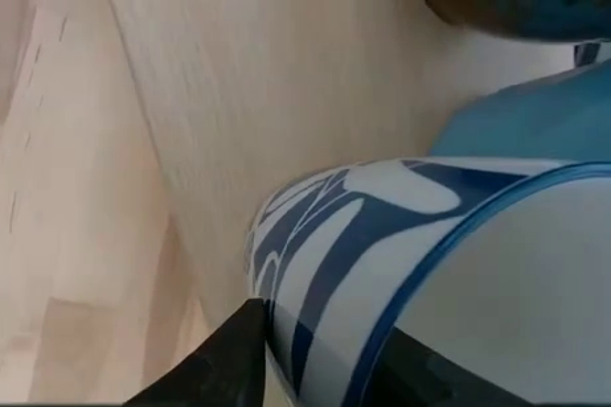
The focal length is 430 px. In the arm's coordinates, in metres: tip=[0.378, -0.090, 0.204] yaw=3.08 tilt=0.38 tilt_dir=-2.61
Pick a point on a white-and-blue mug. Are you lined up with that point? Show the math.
White-and-blue mug: pixel (513, 257)
Where the gripper would land: (237, 263)
Gap right in the picture ~ 0.065 m
Gap up in the picture ~ 0.012 m
Picture right, in the arm's axes = (cos(yaw), sin(yaw)) = (cos(3.08), sin(3.08)) = (-0.998, 0.062)
Picture up, in the arm's axes = (-sin(yaw), cos(yaw)) = (-0.062, -0.998)
Move = gap right * picture right + gap up * picture up = 0.065 * (-0.998, 0.062) + 0.012 * (-0.062, -0.998) = (-0.066, -0.008) m
Target = tip + move = (0.378, -0.090) + (-0.066, -0.008) = (0.312, -0.098) m
Distance to move = sqrt((-0.066)**2 + (-0.008)**2) = 0.066 m
Lined up (within 0.02 m)? 0.066 >= 0.02, so no
